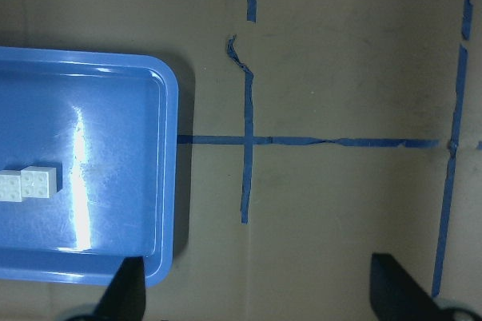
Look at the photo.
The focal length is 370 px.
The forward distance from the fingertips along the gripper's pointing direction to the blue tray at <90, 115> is 27 centimeters.
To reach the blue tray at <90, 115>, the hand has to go left.
